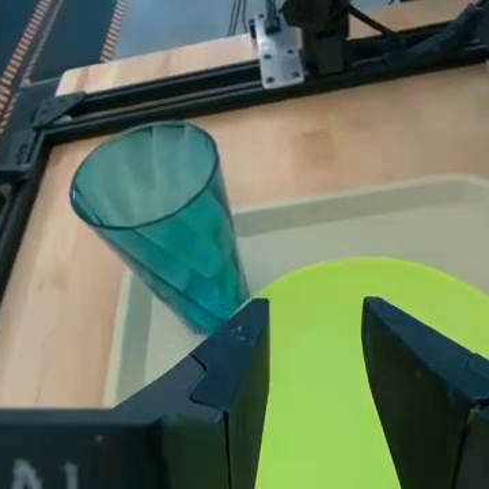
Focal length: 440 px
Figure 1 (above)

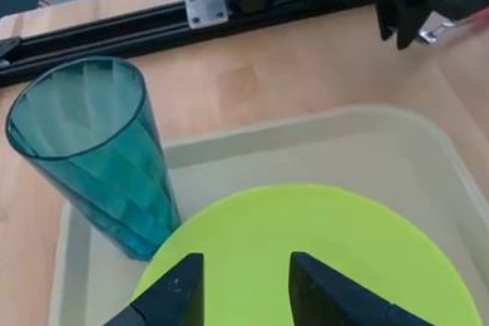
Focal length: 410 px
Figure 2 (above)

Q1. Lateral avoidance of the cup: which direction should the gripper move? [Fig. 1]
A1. Right

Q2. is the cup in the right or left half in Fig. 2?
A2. Left

